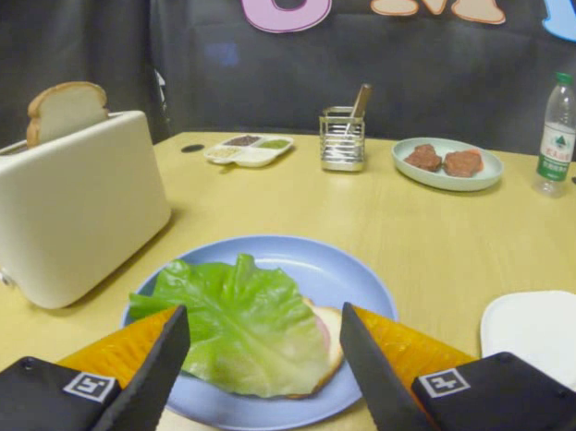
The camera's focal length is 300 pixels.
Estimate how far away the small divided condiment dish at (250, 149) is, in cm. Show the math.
Real size: about 18.6 cm
Opposite edges: (205, 150), (288, 150)
Size in pixels = 288 - 205 = 83 px
Depth = focal length * real size / size in pixels = 300 * 18.6 / 83 = 67.2 cm
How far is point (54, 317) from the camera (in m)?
0.237
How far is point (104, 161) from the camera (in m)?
0.274
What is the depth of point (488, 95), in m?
0.610
